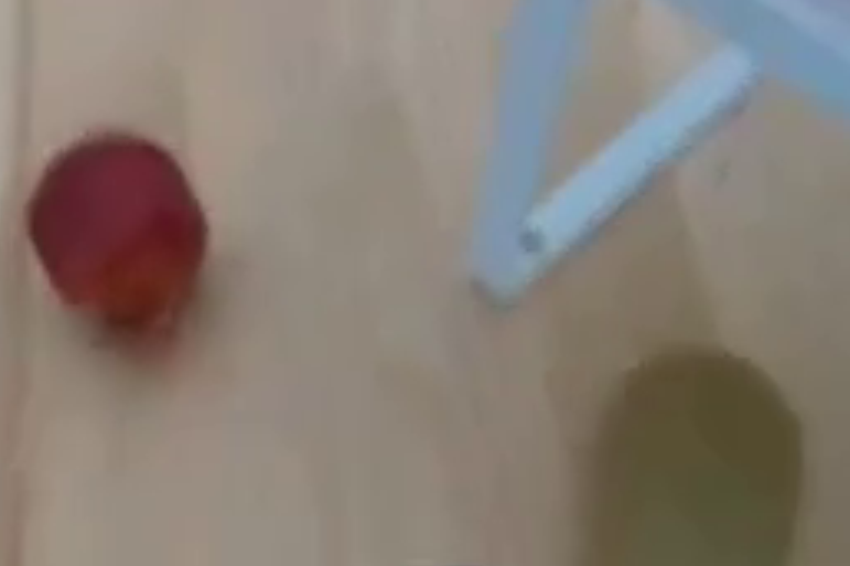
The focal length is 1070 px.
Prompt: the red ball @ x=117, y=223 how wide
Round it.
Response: 4 centimetres.

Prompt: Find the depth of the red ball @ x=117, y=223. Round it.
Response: 26 centimetres.

